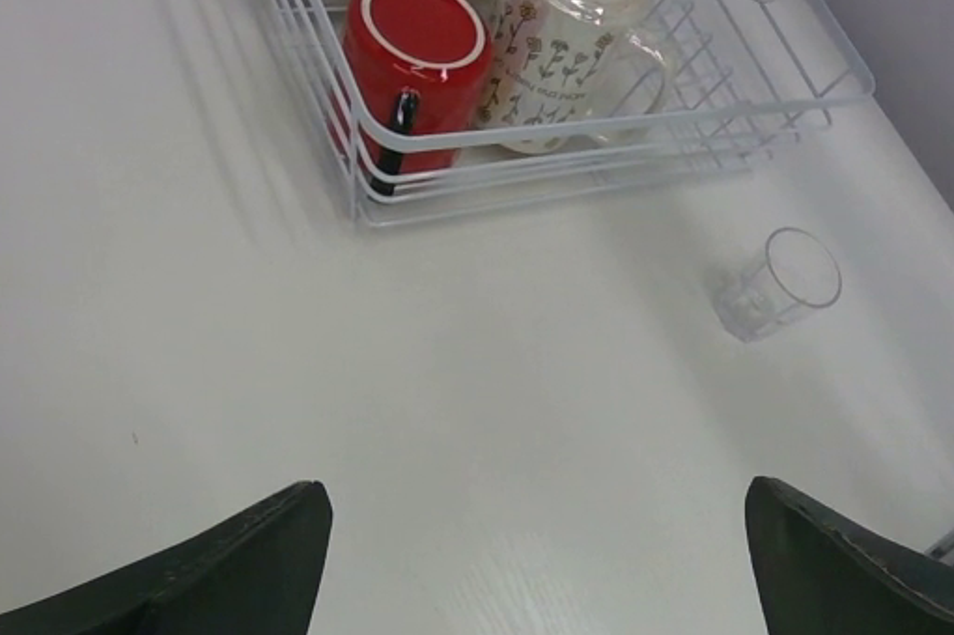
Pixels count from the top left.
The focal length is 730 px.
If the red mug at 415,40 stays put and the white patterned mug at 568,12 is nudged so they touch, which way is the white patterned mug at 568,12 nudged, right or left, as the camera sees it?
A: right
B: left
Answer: B: left
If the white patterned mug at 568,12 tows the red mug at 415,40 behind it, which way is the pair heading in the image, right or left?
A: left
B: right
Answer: B: right
